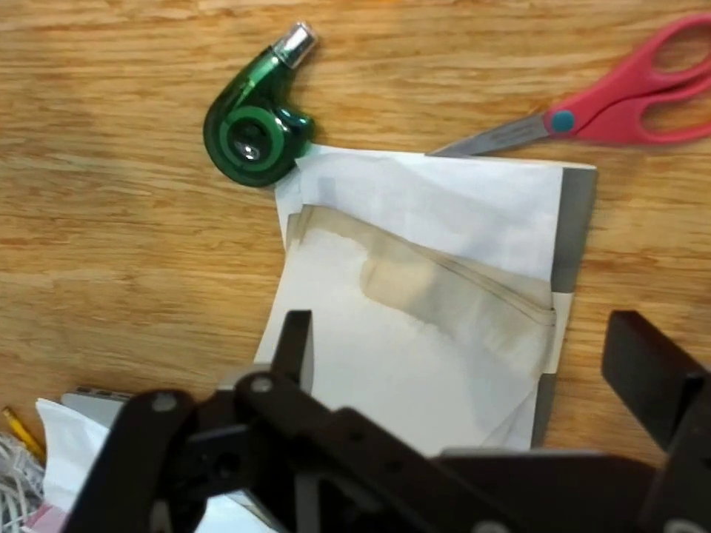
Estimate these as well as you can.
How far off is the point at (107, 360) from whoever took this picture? Approx. 0.42 m.
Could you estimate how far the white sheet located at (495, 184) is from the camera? Approx. 0.26 m.
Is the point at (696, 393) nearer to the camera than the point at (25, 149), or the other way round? The point at (696, 393).
